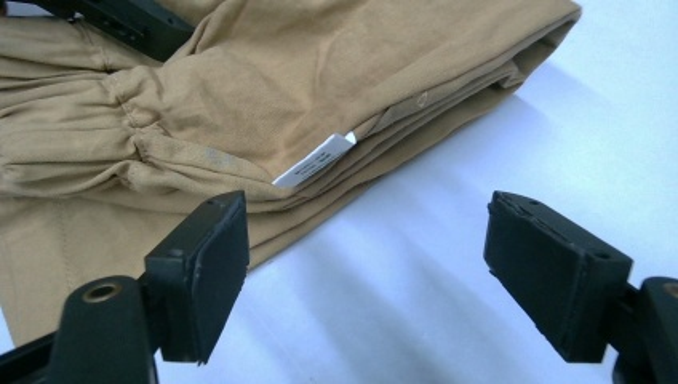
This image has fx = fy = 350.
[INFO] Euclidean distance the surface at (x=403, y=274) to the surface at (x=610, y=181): 9.0 cm.
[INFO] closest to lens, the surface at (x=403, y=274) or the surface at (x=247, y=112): The surface at (x=403, y=274).
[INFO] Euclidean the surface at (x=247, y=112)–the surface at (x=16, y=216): 10.2 cm.
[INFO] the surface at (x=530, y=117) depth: 14.9 cm.
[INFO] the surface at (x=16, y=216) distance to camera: 14.0 cm.
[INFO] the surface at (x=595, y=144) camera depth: 14.2 cm.
